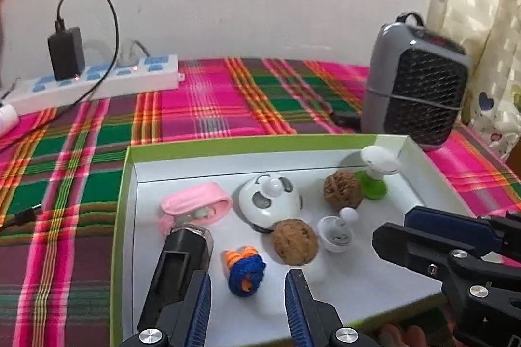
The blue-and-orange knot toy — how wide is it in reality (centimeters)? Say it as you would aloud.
two centimetres
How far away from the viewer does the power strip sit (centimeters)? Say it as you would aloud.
thirty-three centimetres
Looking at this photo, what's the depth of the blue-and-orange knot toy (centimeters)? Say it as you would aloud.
sixteen centimetres
